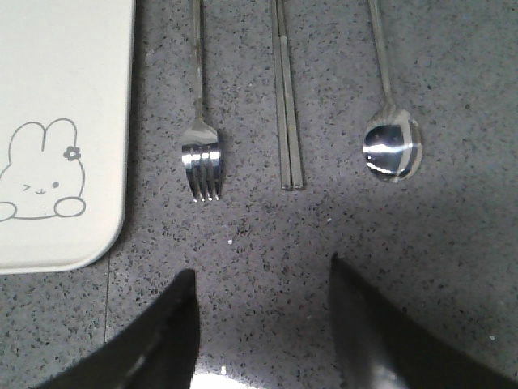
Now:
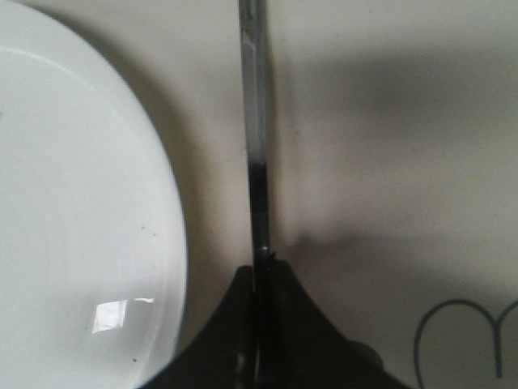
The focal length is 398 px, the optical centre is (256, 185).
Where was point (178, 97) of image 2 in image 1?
out of view
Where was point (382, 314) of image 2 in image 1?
out of view
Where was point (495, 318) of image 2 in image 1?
[44, 127]
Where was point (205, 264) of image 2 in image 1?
out of view
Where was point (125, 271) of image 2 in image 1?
out of view
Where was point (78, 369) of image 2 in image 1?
out of view
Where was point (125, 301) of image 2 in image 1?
out of view
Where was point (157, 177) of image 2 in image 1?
out of view
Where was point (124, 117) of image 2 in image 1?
out of view
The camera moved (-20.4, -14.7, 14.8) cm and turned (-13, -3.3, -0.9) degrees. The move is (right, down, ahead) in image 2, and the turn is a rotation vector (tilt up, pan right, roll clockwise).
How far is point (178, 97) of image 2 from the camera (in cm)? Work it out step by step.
In image 1: out of view, so can't triangulate
Estimated depth: about 14.1 cm
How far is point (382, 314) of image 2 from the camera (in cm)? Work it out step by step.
In image 1: out of view, so can't triangulate
Estimated depth: about 12.7 cm
